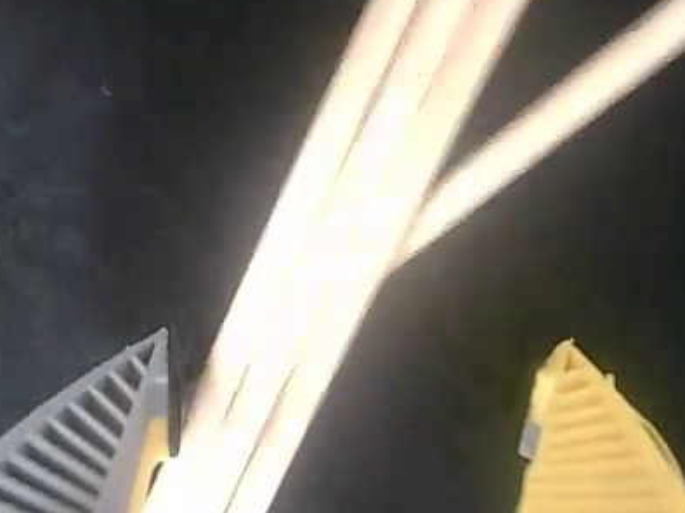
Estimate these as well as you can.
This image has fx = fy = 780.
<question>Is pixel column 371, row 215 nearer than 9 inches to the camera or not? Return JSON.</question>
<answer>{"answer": true}</answer>
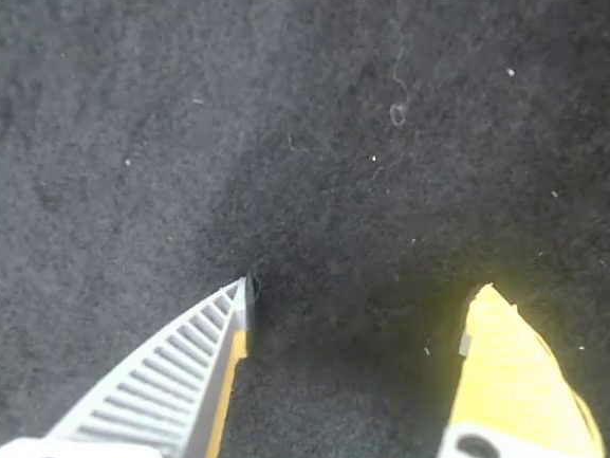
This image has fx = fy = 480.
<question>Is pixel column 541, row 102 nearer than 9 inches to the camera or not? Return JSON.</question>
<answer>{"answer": true}</answer>
